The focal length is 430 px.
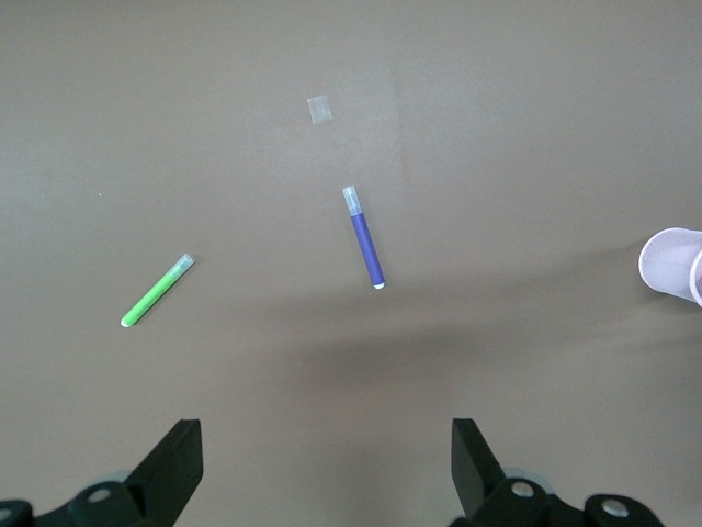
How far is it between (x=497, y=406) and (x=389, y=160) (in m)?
0.350

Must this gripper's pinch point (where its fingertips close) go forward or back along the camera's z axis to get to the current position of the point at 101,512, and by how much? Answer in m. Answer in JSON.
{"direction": "back", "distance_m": 0.067}

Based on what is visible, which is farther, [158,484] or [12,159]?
[12,159]

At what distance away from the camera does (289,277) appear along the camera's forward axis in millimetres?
549

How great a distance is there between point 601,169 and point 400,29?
292mm

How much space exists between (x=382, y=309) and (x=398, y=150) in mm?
199

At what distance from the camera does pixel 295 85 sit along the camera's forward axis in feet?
1.676

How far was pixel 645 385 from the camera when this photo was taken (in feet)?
1.798

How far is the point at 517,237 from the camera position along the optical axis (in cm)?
52.6

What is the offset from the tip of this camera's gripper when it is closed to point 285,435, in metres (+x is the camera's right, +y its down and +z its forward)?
(-0.085, 0.168, 0.421)

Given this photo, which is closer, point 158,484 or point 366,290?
point 158,484

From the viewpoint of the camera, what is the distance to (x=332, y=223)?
53.5 centimetres

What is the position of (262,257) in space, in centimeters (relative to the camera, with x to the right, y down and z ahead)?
(-11.8, -1.4, 54.7)

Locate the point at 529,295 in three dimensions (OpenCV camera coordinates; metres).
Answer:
(0.221, 0.035, 0.537)

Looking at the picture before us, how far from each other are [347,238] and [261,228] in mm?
110

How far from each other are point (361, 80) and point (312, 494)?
0.556 meters

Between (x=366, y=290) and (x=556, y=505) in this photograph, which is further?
(x=366, y=290)

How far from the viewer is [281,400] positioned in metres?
0.577

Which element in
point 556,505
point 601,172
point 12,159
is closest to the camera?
point 556,505

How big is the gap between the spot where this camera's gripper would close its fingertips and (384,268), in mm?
385

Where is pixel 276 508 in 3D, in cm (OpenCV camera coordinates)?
(-11.1, 34.4, 60.5)

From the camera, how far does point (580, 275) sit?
0.529 meters

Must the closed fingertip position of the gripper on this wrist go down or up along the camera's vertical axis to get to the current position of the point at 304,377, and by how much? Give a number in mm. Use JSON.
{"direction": "down", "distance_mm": 84}

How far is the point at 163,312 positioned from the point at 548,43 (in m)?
0.582

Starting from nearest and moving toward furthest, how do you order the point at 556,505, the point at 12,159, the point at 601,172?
the point at 556,505
the point at 601,172
the point at 12,159

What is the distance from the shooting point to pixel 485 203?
522 millimetres

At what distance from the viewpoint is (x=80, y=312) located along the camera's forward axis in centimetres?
57.2
